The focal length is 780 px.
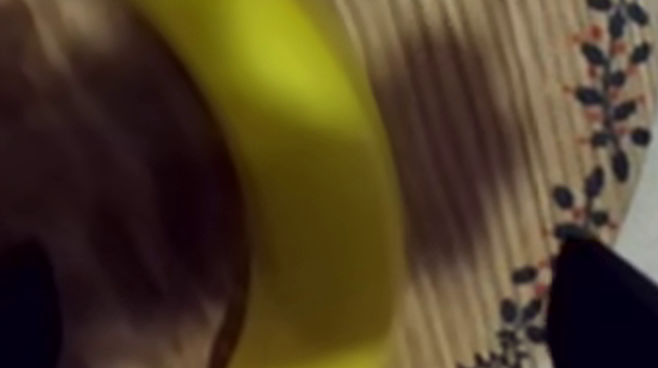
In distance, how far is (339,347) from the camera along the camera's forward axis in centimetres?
15.6

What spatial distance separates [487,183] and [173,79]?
0.078m

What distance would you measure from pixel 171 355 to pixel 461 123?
0.089 meters

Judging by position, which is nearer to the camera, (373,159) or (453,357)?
(373,159)

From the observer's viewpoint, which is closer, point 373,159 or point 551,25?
point 373,159

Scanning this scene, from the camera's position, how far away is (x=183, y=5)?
134 mm

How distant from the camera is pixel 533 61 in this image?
181 millimetres

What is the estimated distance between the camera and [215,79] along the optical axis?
138 millimetres

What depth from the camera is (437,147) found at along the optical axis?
182 millimetres

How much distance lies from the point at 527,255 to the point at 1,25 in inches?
5.38

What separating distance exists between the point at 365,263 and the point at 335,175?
0.063 feet

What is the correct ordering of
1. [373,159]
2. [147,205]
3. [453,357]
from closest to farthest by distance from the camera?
1. [373,159]
2. [147,205]
3. [453,357]

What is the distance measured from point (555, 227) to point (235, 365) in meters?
0.087

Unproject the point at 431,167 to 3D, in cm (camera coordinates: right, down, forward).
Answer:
(2.4, -0.4, 18.3)

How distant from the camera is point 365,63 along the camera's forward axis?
17.4 cm

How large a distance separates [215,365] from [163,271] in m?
0.027

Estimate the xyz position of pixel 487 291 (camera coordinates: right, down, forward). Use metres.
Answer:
(0.040, 0.027, 0.194)

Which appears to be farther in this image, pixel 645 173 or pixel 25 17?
pixel 645 173

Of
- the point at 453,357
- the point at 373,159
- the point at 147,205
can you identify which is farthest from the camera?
the point at 453,357

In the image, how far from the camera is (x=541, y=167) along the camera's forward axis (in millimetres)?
188

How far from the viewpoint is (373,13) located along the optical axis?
0.564 ft

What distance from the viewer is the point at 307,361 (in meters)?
0.157

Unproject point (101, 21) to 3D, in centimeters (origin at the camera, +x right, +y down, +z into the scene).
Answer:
(-4.8, -3.4, 15.7)
